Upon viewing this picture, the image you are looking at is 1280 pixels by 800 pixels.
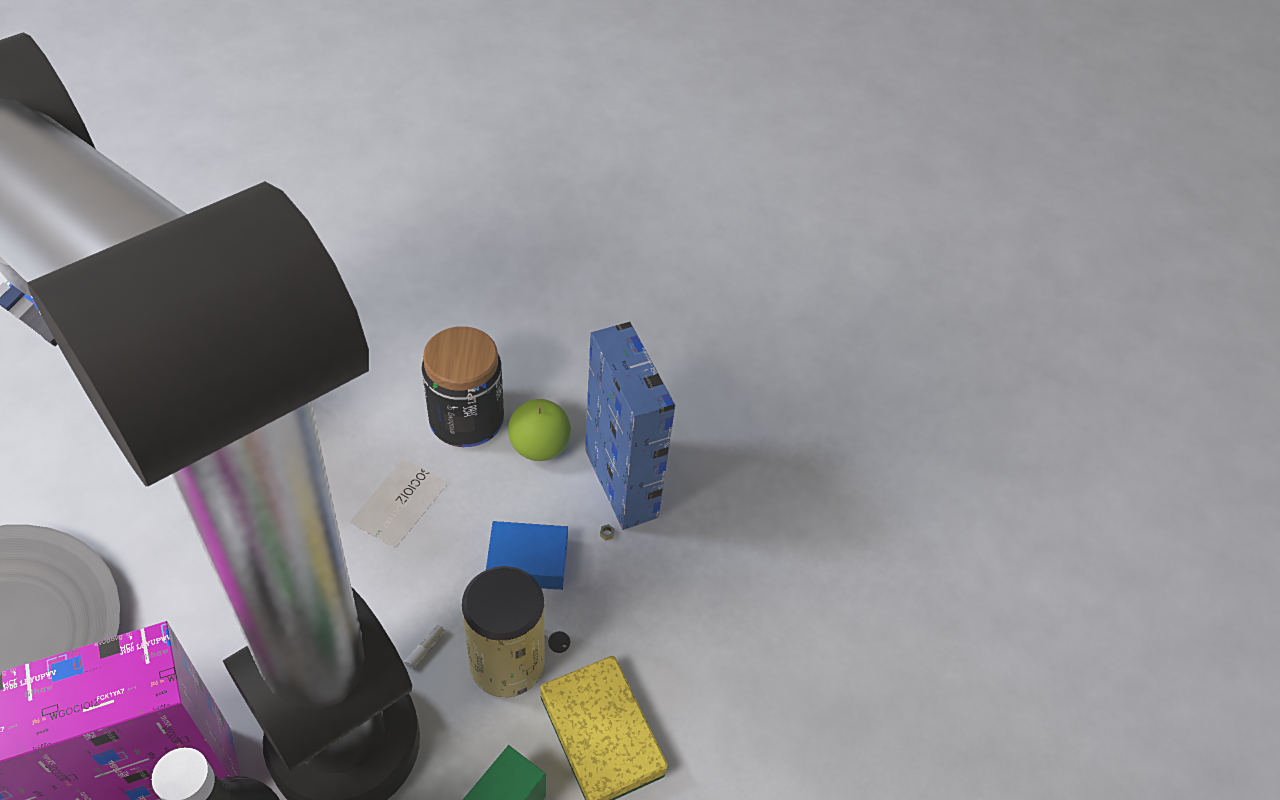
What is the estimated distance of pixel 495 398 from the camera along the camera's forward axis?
43.65 inches

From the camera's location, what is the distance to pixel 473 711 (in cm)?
98.4

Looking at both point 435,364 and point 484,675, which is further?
point 435,364

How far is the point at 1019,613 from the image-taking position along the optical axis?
1.076 m

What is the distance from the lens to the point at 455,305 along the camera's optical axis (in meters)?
1.262

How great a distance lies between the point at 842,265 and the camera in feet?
4.390

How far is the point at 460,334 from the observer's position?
1.097 metres

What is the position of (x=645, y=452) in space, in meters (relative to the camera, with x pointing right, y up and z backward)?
(0.005, -0.046, -1.006)

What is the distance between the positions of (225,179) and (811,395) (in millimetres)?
737

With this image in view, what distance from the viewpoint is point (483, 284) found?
4.211 feet

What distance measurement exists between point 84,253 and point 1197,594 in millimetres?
1020

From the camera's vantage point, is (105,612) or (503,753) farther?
(105,612)

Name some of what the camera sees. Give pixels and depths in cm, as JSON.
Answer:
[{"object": "sponge", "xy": [603, 731], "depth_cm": 95.5}]

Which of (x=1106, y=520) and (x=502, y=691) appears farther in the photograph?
(x=1106, y=520)

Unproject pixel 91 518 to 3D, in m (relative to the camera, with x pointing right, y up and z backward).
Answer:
(-0.516, -0.111, -1.073)

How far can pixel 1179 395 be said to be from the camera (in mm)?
1251

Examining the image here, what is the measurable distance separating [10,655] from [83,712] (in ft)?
0.945

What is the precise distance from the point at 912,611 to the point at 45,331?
77.8 centimetres
